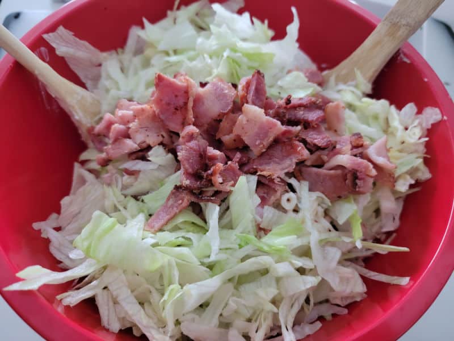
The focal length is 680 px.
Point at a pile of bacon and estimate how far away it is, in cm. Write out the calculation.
Pixel: (241, 141)
Edges: (91, 127), (389, 159)
Apparent size = √((389 - 91)² + (159 - 127)²) = 300 px
Physical size ≈ 17.1 cm
Distance = focal length × physical size / apparent size = 680 × 17.1 / 300 = 38.8 cm
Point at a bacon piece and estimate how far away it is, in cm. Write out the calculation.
Pixel: (334, 181)
Edges: (295, 175), (371, 186)
Apparent size = √((371 - 295)² + (186 - 175)²) = 77 px
Physical size ≈ 4.4 cm
Distance = focal length × physical size / apparent size = 680 × 4.4 / 77 = 38.9 cm
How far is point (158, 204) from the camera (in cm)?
38.1
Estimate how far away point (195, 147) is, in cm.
37.3
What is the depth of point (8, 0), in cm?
50.2
